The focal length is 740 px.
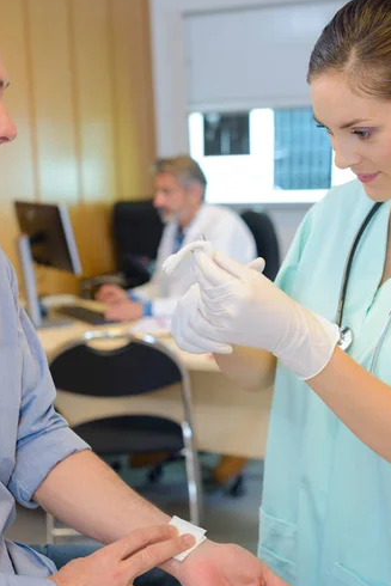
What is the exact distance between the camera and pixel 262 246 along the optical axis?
351 cm

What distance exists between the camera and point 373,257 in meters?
1.24

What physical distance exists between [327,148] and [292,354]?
3.79m

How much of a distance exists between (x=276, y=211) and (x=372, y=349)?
12.1 feet

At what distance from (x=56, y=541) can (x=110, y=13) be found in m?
3.11

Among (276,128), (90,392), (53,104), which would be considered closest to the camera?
(90,392)

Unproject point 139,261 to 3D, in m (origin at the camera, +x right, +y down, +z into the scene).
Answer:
(-0.33, -0.19, 4.40)

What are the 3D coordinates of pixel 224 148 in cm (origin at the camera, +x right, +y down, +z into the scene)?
(19, -95, 489)

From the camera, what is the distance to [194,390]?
112 inches

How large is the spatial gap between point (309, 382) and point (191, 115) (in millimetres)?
4036

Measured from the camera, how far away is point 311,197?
4685 mm

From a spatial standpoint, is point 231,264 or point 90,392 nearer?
point 231,264

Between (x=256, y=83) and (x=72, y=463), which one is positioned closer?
(x=72, y=463)

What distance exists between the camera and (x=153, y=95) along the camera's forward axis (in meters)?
4.95

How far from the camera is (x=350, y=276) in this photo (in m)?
1.25

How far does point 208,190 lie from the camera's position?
16.3 ft

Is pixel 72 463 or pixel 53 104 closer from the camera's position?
pixel 72 463

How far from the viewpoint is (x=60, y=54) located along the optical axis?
13.2 ft

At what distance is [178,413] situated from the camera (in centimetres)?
286

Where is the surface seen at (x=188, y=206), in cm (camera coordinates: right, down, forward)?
(-3, -42, 359)

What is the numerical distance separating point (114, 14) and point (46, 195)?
4.33 ft

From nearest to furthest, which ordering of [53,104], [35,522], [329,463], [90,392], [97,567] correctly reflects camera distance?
[97,567] < [329,463] < [90,392] < [35,522] < [53,104]

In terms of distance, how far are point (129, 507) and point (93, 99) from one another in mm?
3554
